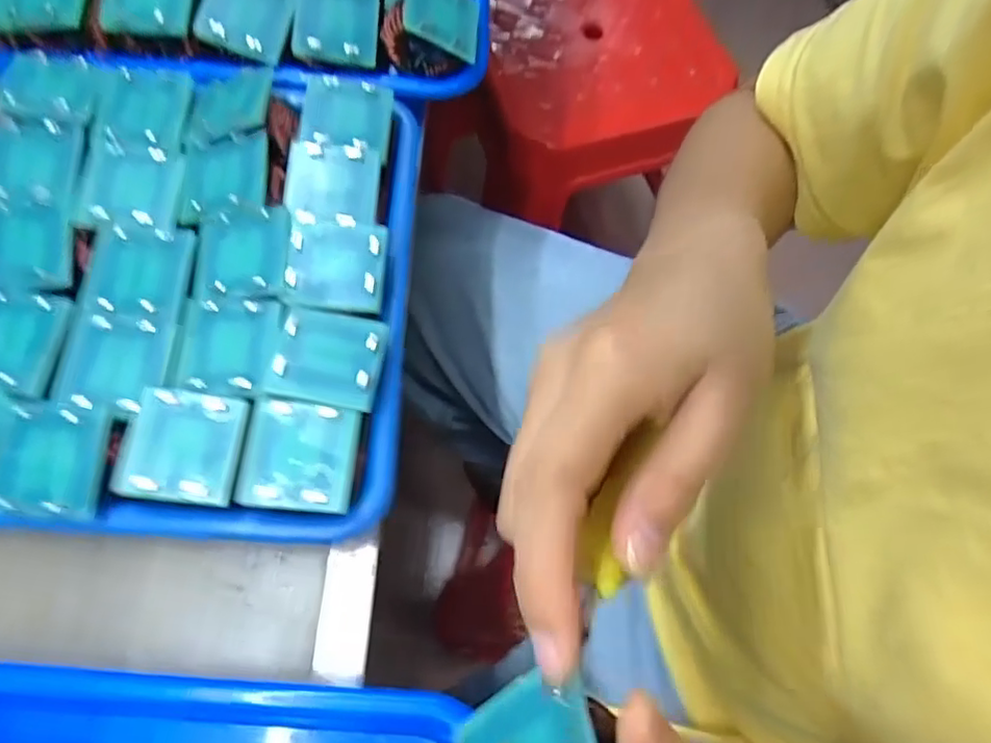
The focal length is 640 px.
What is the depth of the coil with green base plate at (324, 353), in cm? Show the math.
Endpoints: (270, 353), (381, 373)
True span ≈ 5.1 cm
Apparent span = sqrt((381 - 270)^2 + (373 - 353)^2) = 113 px
Distance = focal length * true span / apparent span = 640 * 5.1 / 113 = 28.9 cm
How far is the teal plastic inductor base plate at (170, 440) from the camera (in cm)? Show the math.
Endpoints: (122, 441), (238, 461)
True span ≈ 5.1 cm
Apparent span = sqrt((238 - 122)^2 + (461 - 441)^2) = 118 px
Distance = focal length * true span / apparent span = 640 * 5.1 / 118 = 27.7 cm
